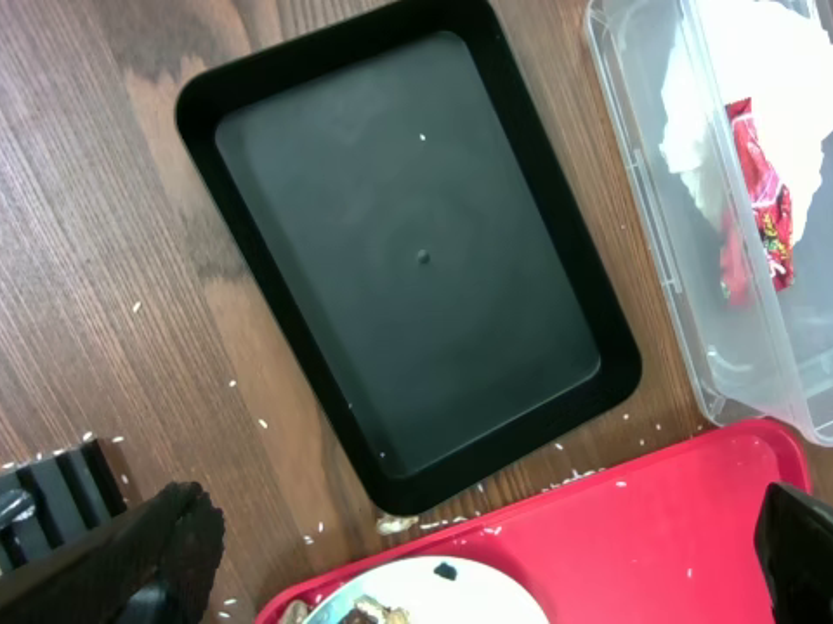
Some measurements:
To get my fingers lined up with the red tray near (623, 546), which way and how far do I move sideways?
right: 0.097 metres

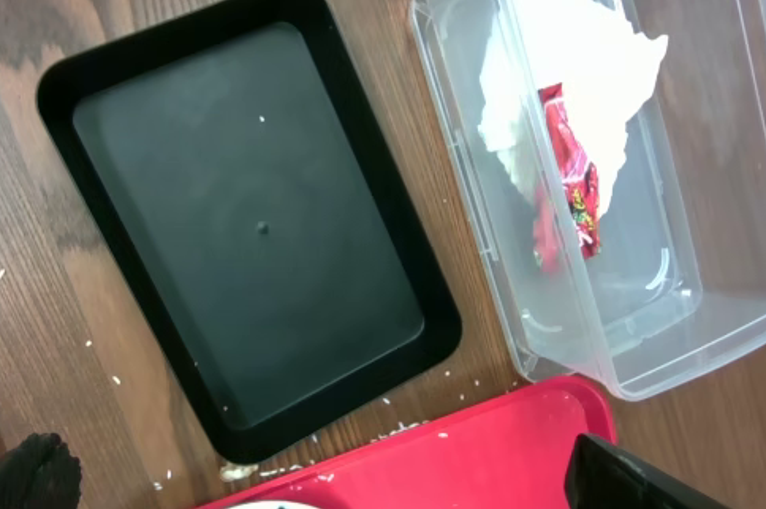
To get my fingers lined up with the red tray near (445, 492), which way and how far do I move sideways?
right: 0.097 metres

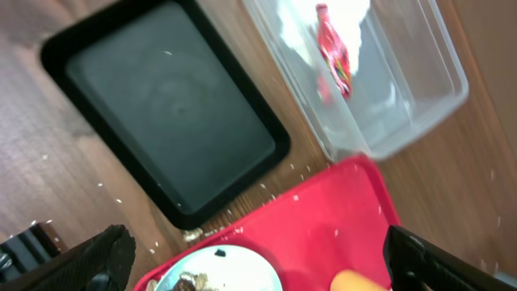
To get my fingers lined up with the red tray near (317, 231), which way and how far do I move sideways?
right: 0.091 metres

